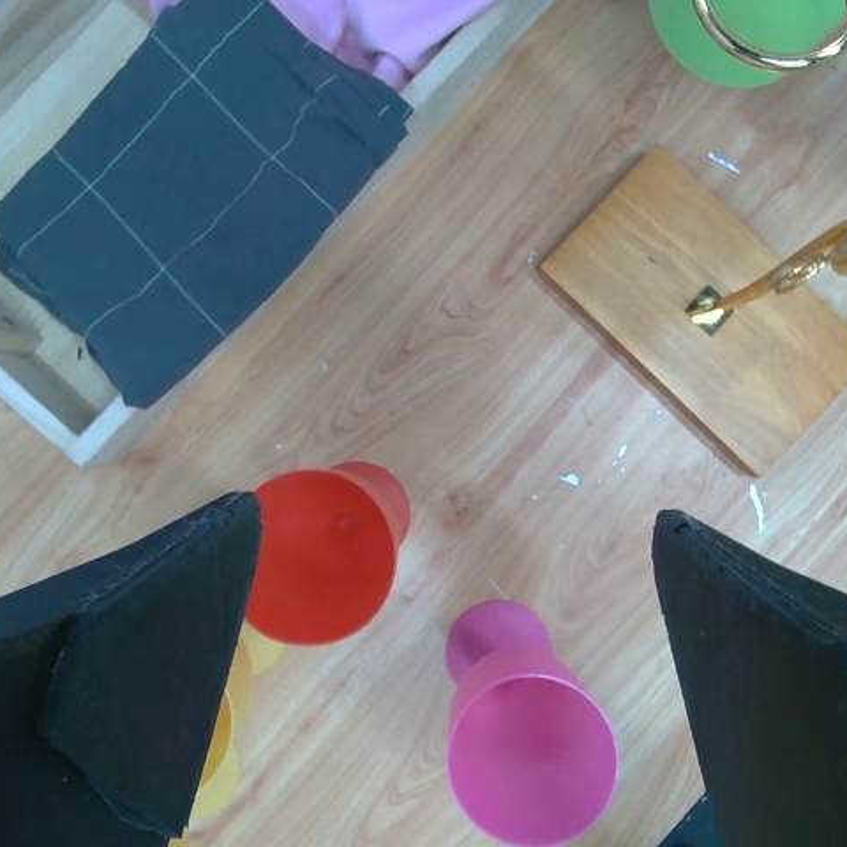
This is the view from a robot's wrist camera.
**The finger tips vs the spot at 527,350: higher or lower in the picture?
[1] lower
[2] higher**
1

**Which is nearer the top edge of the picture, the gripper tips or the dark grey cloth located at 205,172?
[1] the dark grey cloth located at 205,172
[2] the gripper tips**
1

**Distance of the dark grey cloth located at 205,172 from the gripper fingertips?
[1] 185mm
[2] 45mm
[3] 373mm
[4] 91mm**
3

